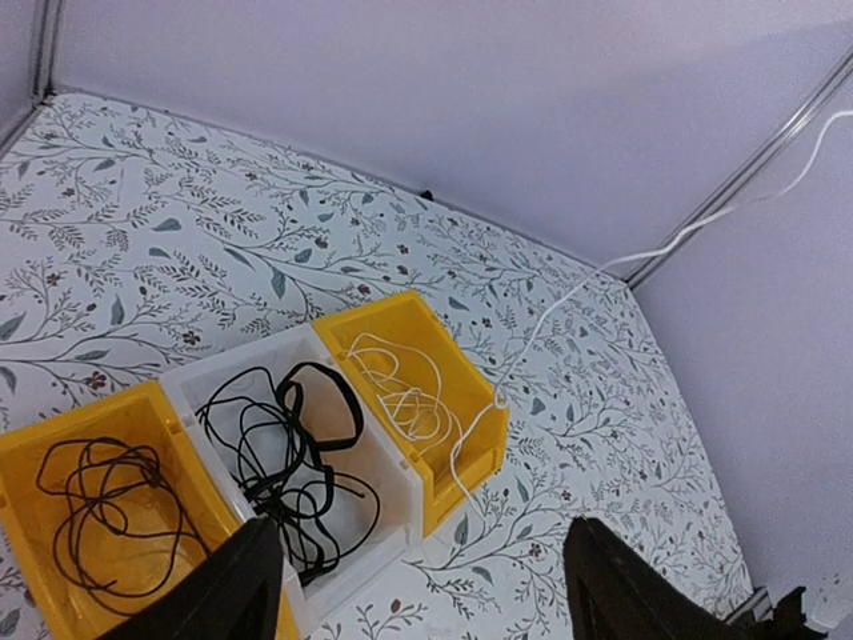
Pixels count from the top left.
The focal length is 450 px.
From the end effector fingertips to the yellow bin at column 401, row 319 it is 0.32 m.
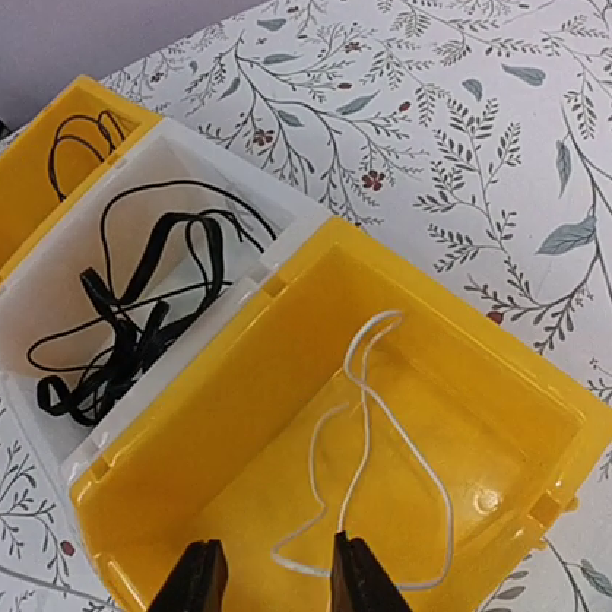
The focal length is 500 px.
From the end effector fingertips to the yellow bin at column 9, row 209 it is 0.31 m.
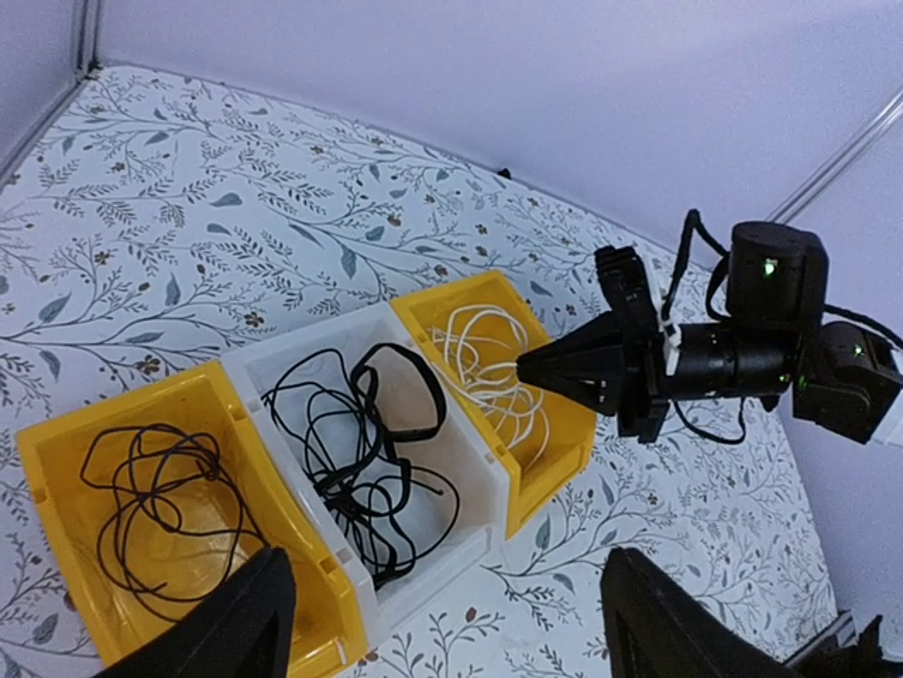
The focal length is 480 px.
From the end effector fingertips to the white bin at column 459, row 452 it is 0.20 m.
